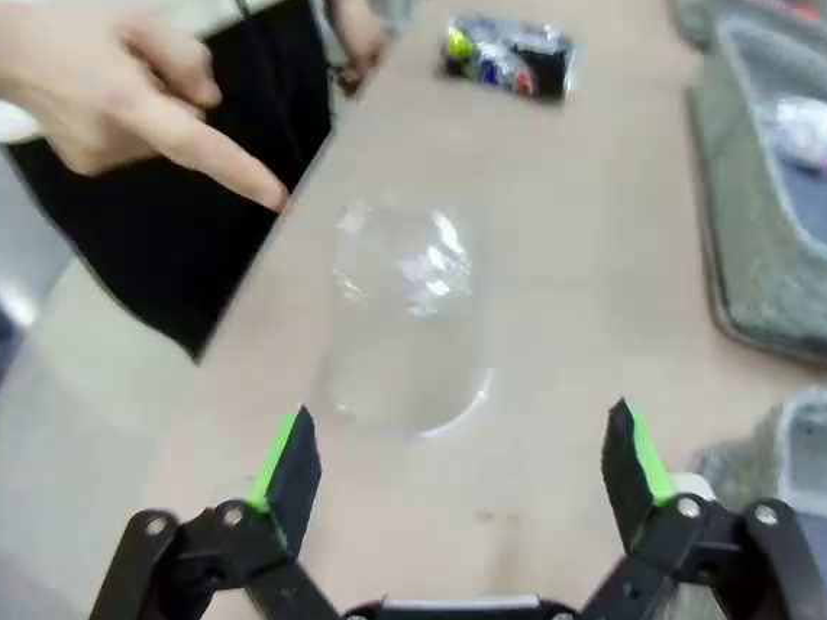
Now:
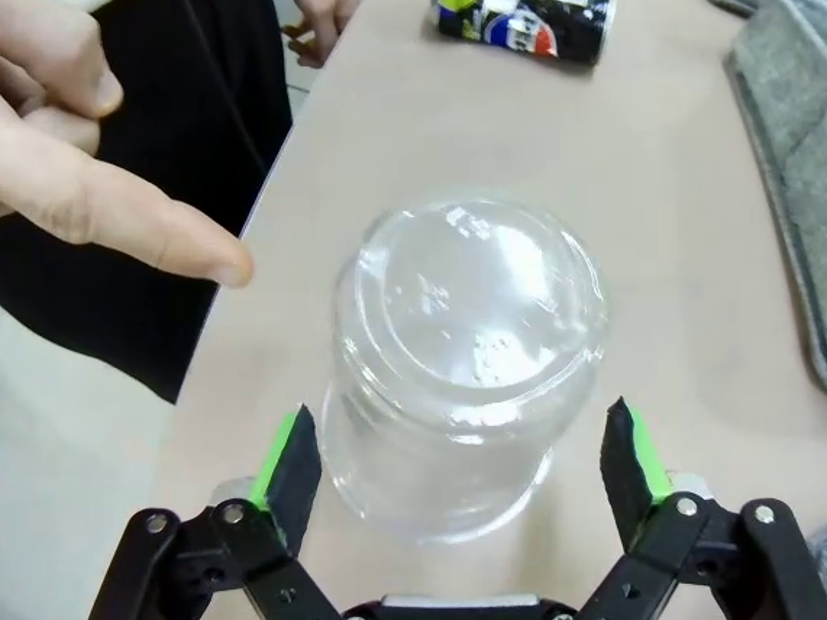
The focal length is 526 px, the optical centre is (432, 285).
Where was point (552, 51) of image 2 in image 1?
[529, 90]
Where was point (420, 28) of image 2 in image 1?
[432, 69]
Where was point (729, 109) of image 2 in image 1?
[677, 130]
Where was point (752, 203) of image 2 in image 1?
[682, 200]
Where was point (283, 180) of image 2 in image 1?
[326, 172]
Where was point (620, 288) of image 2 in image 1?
[558, 252]
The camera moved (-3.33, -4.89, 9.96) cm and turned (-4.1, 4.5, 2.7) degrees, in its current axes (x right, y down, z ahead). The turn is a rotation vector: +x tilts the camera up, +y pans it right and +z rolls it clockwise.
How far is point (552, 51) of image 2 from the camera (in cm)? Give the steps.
In image 1: (529, 90)
Lens distortion: too large to triangulate
Depth: about 29.8 cm
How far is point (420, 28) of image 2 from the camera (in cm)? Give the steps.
In image 1: (432, 69)
Lens distortion: too large to triangulate
Depth: about 31.5 cm
